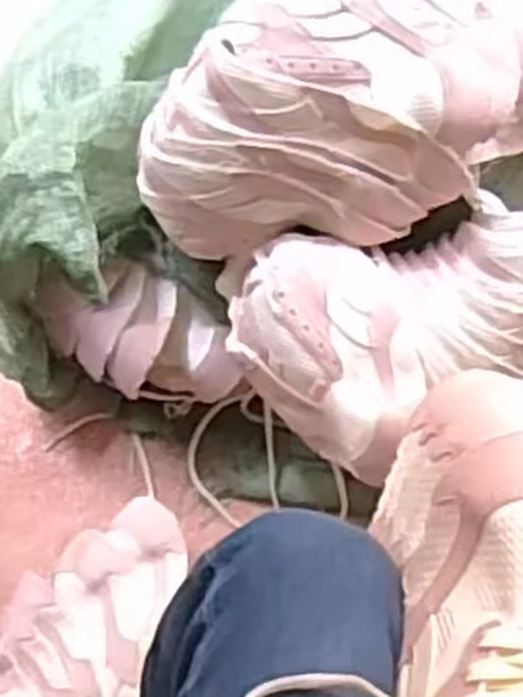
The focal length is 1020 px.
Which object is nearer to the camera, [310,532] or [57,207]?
[310,532]

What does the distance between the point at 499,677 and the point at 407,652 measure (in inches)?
2.11

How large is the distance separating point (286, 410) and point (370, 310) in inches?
4.52

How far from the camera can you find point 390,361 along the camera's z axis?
74.7 cm

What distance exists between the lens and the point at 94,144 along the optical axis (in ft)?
2.749

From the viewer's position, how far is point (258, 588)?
467mm

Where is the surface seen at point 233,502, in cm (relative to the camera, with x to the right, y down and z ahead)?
(-2.4, 14.2, 95.1)

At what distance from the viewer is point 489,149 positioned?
785 mm

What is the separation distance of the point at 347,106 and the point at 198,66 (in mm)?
123

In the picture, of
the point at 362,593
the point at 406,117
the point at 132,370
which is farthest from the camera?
the point at 132,370

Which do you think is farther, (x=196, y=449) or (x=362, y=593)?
(x=196, y=449)

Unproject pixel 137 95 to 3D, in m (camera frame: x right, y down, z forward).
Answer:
(-0.103, -0.214, 0.885)

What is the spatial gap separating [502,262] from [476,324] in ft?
0.167

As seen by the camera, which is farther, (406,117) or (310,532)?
(406,117)

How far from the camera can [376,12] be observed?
72.7 centimetres

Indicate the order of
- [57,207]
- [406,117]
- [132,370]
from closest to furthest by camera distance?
[406,117]
[57,207]
[132,370]

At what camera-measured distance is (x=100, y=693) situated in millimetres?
764

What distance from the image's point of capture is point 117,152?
0.862 meters

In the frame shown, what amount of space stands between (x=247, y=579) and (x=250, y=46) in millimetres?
433

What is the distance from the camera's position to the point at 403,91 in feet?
2.374

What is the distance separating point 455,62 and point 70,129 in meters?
0.314

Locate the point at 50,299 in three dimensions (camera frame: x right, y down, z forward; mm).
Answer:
(-181, -42, 913)

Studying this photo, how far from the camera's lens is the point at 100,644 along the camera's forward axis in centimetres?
78.3
